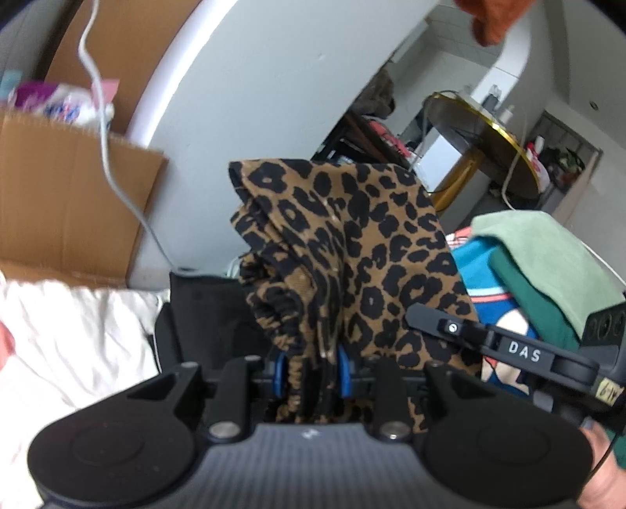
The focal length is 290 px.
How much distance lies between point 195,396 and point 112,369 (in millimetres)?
270

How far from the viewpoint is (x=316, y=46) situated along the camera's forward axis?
28.8 centimetres

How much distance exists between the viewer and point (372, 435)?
6.1 centimetres

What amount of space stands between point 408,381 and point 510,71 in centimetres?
252.7

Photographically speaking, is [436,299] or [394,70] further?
[394,70]

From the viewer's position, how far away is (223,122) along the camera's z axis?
312 millimetres

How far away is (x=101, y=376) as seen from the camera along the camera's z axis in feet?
0.803

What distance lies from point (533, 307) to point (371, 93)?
2.852 ft

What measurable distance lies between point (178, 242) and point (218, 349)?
0.171 meters

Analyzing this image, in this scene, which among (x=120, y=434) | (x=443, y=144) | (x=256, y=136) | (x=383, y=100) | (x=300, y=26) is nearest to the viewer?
(x=120, y=434)

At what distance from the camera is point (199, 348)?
321 millimetres

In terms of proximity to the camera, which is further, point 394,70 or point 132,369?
point 394,70

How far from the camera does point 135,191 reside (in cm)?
29.2

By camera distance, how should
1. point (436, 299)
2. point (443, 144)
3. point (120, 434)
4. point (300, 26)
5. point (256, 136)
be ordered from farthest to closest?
point (443, 144)
point (256, 136)
point (300, 26)
point (436, 299)
point (120, 434)

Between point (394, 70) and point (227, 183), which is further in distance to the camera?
point (394, 70)

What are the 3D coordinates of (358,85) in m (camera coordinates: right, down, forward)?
(0.073, -0.285, 0.363)

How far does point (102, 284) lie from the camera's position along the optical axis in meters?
0.350

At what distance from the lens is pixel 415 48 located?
273.2 centimetres

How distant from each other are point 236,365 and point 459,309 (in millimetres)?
161

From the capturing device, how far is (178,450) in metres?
0.049

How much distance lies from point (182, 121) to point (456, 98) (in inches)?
31.81

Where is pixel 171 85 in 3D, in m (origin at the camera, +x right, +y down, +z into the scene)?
(-0.170, -0.233, 0.270)

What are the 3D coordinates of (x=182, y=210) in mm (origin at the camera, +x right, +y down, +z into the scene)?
(-176, -89, 364)
